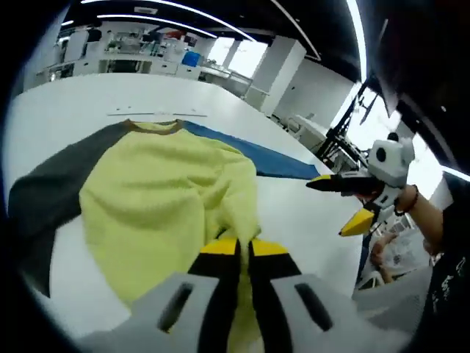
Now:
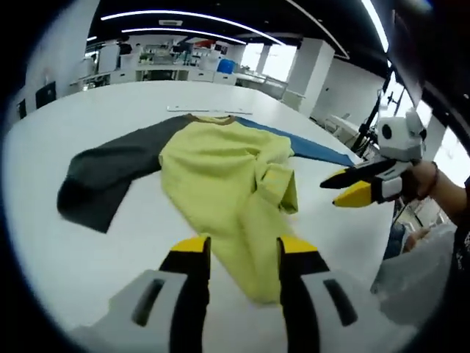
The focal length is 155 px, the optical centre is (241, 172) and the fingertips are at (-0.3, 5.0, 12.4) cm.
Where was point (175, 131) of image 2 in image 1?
[106, 148]
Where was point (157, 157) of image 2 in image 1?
[78, 194]
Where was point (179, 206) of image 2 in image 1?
[104, 272]
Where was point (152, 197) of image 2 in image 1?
[77, 255]
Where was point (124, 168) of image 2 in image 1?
[48, 210]
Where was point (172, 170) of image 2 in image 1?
[92, 214]
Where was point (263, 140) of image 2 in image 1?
[211, 156]
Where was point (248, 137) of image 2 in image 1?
[193, 153]
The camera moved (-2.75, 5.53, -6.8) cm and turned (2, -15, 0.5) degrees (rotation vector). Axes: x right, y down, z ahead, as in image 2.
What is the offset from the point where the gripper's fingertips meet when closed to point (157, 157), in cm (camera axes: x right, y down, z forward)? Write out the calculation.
Same point in image 1: (78, 194)
Lens distortion: too large to triangulate
Estimated depth ≈ 22.0 cm
Right of the camera ≈ -13.4 cm
Down from the camera ≈ -2.4 cm
Offset = (right, down, depth) - fingertips = (-13.4, -2.4, 22.0) - (-0.3, 5.0, 12.4) = (-13.1, -7.4, 9.6) cm
If I closed now, would that point be between the fingertips? no
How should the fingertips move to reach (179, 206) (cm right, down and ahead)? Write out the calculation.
Same point in image 1: (104, 272)
Lens distortion: too large to triangulate
Estimated depth ≈ 17.2 cm
Right of the camera ≈ -7.4 cm
Down from the camera ≈ 4.0 cm
Offset = (right, down, depth) - fingertips = (-7.4, 4.0, 17.2) - (-0.3, 5.0, 12.4) = (-7.1, -1.0, 4.8) cm
If I closed now, would that point be between the fingertips? no
